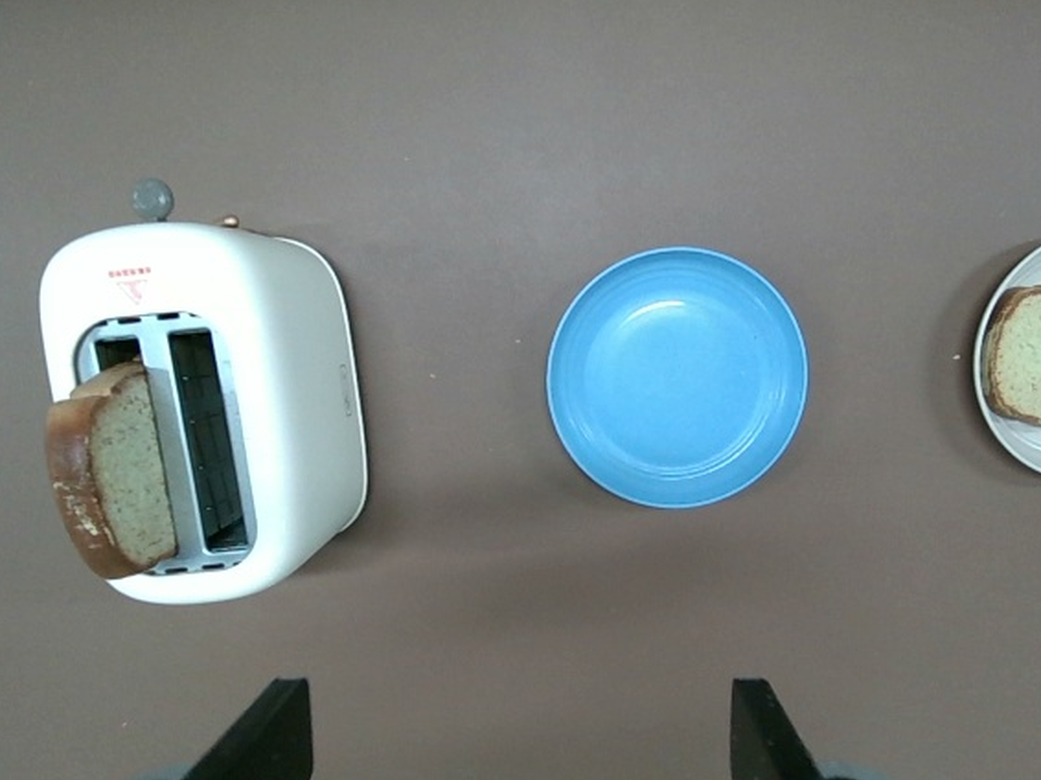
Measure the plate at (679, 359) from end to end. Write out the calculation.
Physical size ≈ 19.9 cm
Edge pixels: (676, 247), (676, 506)
Apparent size = 506 - 247 = 259 px
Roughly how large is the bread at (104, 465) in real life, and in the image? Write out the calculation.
Physical size ≈ 10.1 cm
Edge pixels: (90, 380), (124, 574)
Apparent size = sqrt((124 - 90)^2 + (574 - 380)^2) = 197 px
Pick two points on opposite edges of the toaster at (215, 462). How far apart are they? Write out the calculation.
Physical size ≈ 21.5 cm
Edge pixels: (179, 223), (235, 596)
Apparent size = sqrt((235 - 179)^2 + (596 - 223)^2) = 377 px
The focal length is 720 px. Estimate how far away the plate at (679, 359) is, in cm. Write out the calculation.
Distance = focal length * physical size / apparent size = 720 * 19.9 / 259 = 55.3 cm
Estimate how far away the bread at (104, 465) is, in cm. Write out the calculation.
Distance = focal length * physical size / apparent size = 720 * 10.1 / 197 = 36.9 cm
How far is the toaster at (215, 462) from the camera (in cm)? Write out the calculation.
Distance = focal length * physical size / apparent size = 720 * 21.5 / 377 = 41.1 cm
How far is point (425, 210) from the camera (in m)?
0.543
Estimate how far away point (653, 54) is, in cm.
52.7
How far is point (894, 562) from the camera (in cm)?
58.9
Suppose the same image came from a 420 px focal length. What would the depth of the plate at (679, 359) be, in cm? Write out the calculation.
Distance = focal length * physical size / apparent size = 420 * 19.9 / 259 = 32.3 cm
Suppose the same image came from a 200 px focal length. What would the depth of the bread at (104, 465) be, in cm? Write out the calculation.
Distance = focal length * physical size / apparent size = 200 * 10.1 / 197 = 10.3 cm
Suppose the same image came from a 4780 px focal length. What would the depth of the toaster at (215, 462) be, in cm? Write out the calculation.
Distance = focal length * physical size / apparent size = 4780 * 21.5 / 377 = 272.6 cm
